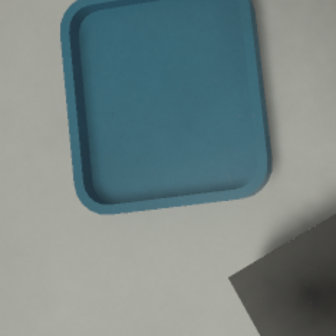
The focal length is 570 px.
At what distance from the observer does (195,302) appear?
275 millimetres

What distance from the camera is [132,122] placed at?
286mm

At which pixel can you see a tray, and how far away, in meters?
(165, 96), 0.281 meters

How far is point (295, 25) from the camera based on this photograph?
262mm

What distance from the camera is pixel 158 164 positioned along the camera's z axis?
0.28m

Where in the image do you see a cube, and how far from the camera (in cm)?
(317, 299), 20.7 cm
